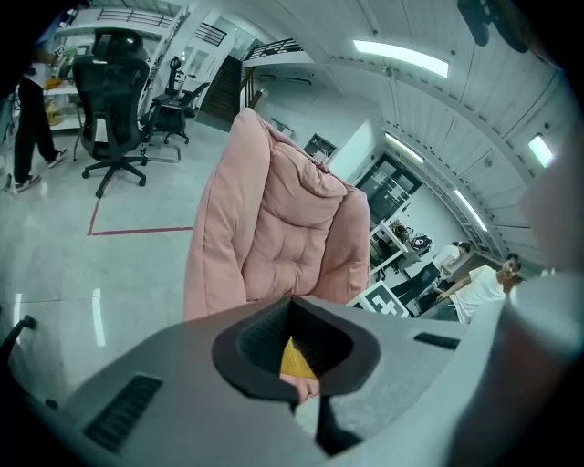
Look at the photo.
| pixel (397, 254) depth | 171.3 cm |
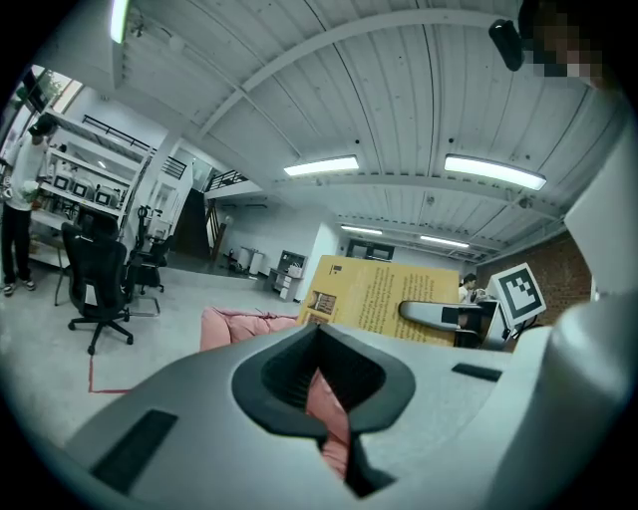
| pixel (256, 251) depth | 461.2 cm |
